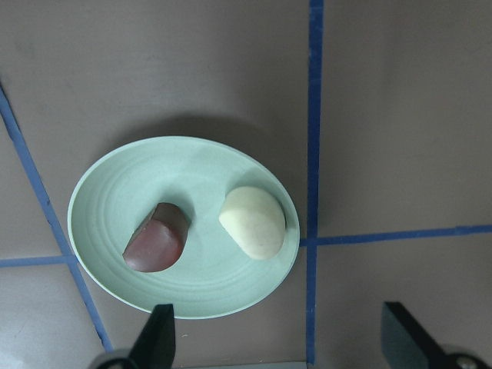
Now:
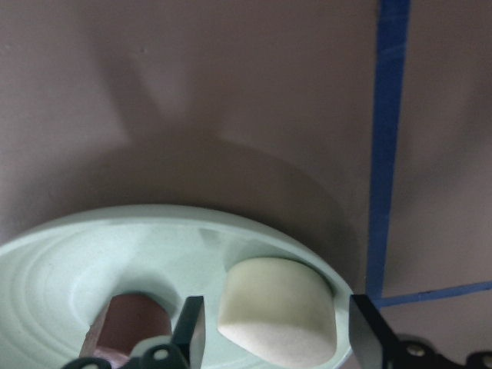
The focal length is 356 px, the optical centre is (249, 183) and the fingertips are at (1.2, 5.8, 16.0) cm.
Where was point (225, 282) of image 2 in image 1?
[225, 200]
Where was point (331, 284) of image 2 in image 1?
[285, 211]
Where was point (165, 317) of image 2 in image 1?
[186, 222]
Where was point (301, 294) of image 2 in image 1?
[267, 202]
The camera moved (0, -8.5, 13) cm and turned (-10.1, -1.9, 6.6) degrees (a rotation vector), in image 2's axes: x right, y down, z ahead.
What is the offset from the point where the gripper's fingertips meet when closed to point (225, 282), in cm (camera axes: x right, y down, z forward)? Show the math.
In image 1: (225, 200)
Lens distortion: small
With the camera's turn undone = (225, 200) rotated by (10.1, 1.9, -6.6) degrees = (235, 139)
Disparity in y = 139 - 282 = -143 px
Pixels from centre = 139 - 183 = -44 px
Depth = (focal length * move down - pixels from centre * move ahead) / disparity = (356 * (-8.5) - (-44) * 13) / (-143) = (-3026 - (-572)) / (-143) = -2454 / (-143) = 17.2 cm
Right of the camera = (x - centre x) * depth / focal length = (225 - 249) * 17.2 / 356 = -1.2 cm
Down from the camera = (y - centre y) * depth / focal length = (282 - 183) * 17.2 / 356 = 4.8 cm
From the fingertips = (right, down, depth) - fingertips = (-1.2, 4.8, 17.2) - (1.2, 5.8, 16.0) = (-2.4, -1.0, 1.2) cm
Would the fingertips close on that exact spot? maybe
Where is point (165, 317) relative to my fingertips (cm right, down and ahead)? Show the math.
In image 1: (186, 222)
Lens distortion: small
With the camera's turn undone = (186, 222) rotated by (10.1, 1.9, -6.6) degrees = (200, 165)
Disparity in y = 165 - 317 = -152 px
Pixels from centre = 165 - 183 = -18 px
Depth = (focal length * move down - pixels from centre * move ahead) / disparity = (356 * (-8.5) - (-18) * 13) / (-152) = (-3026 - (-234)) / (-152) = -2792 / (-152) = 18.4 cm
Right of the camera = (x - centre x) * depth / focal length = (165 - 249) * 18.4 / 356 = -4.3 cm
Down from the camera = (y - centre y) * depth / focal length = (317 - 183) * 18.4 / 356 = 6.9 cm
From the fingertips = (right, down, depth) - fingertips = (-4.3, 6.9, 18.4) - (1.2, 5.8, 16.0) = (-5.5, 1.1, 2.4) cm
Would the fingertips close on that exact spot? no
